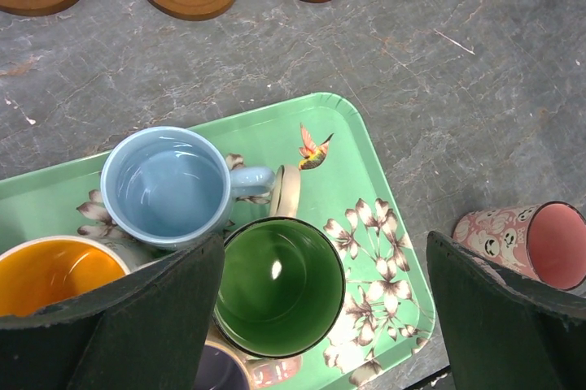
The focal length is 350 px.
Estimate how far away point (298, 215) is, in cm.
37.8
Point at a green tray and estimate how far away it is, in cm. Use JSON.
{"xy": [360, 138], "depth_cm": 40.4}
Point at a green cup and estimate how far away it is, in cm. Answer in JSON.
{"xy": [280, 286], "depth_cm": 33.5}
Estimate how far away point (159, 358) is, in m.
0.091
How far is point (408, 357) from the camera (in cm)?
40.1
